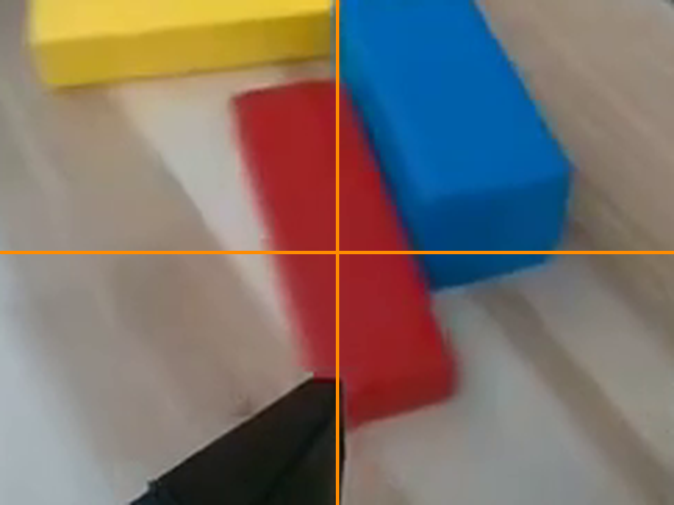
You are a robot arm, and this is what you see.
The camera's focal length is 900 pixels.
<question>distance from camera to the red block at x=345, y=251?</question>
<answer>It's 16.9 centimetres away.</answer>
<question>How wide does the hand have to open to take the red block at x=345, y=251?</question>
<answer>It's about 2.5 centimetres across.</answer>
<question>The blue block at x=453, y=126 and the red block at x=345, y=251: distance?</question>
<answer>3.1 centimetres</answer>
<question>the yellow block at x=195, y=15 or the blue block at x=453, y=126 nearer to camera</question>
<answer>That's the blue block.</answer>
